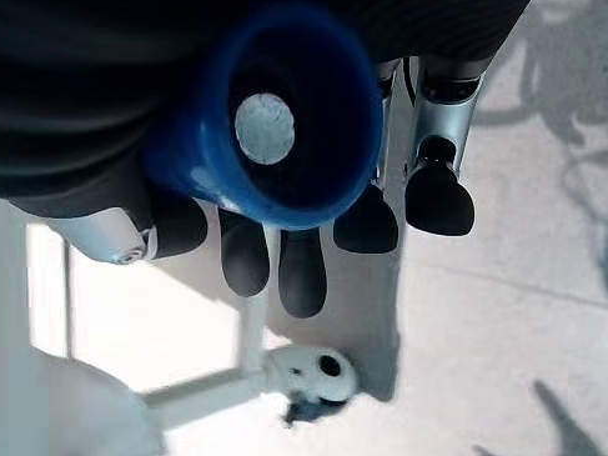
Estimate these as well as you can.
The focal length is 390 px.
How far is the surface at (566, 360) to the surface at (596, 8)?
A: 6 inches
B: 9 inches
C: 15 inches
C: 15 inches
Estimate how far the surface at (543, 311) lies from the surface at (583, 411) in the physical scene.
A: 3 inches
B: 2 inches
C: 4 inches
C: 4 inches
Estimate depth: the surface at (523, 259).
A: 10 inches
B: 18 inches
B: 18 inches
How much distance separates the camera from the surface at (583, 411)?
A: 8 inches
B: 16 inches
B: 16 inches
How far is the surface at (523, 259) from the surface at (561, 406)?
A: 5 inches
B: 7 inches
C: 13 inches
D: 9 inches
B: 7 inches
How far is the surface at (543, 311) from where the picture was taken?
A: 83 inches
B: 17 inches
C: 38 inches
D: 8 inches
B: 17 inches
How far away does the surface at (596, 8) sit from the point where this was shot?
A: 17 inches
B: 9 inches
A: 17 inches
